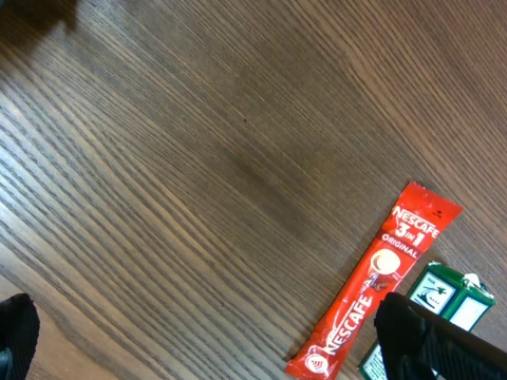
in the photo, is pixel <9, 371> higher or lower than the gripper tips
Pixel <9, 371> is lower in the photo.
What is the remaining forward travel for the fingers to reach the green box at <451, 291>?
9.0 cm more.
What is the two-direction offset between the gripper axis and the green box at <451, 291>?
The gripper should go 15.0 cm right and 7.6 cm down.
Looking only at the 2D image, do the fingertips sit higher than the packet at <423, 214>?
No.
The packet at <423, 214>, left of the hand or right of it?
right
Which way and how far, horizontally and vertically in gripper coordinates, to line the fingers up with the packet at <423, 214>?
The in-plane displacement from the gripper axis to the packet at <423, 214> amounts to 13.6 cm right and 3.6 cm down.
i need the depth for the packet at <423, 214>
Approximately 21.6 cm.
